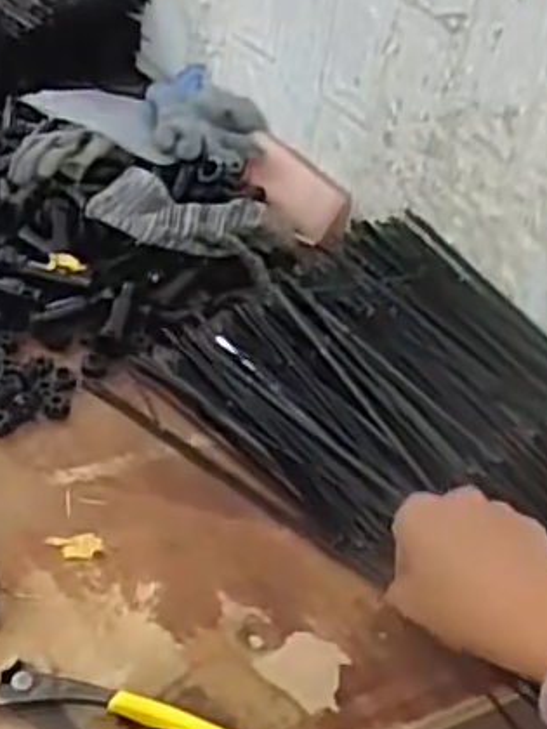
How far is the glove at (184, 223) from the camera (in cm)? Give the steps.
Endpoints: (93, 195), (285, 247)
Physical size ≈ 15.4 cm
Apparent size = √((285 − 93)² + (247 − 195)²) = 199 px
Focal length ≈ 990 px
Distance = focal length × physical size / apparent size = 990 × 15.4 / 199 = 76.6 cm
